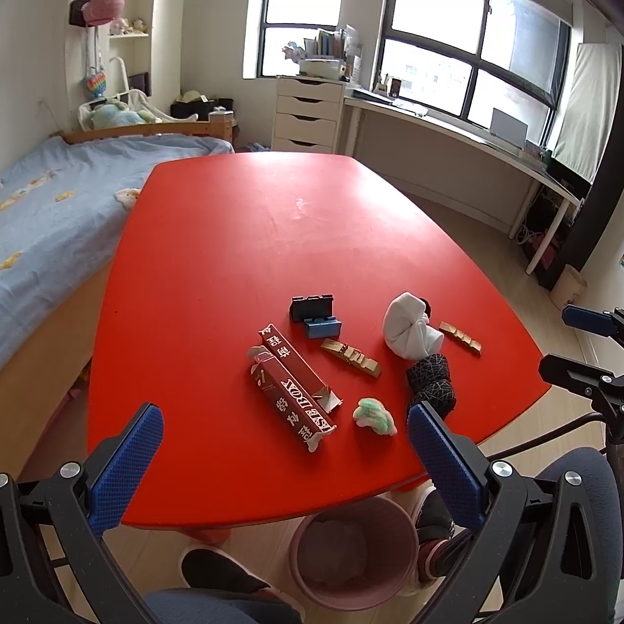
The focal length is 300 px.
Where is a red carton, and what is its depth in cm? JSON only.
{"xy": [283, 390], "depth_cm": 21.9}
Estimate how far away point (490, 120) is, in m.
1.326
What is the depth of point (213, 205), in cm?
44.2
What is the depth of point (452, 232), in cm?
153.4
